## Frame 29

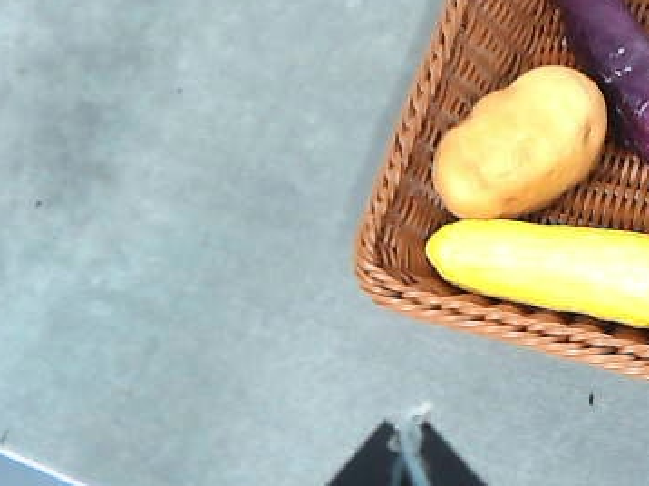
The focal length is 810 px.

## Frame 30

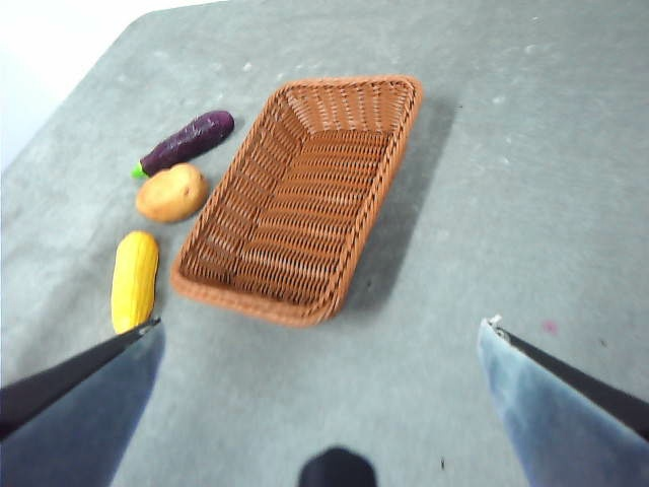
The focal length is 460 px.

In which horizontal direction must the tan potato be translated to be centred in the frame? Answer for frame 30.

right

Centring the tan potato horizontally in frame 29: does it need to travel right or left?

left

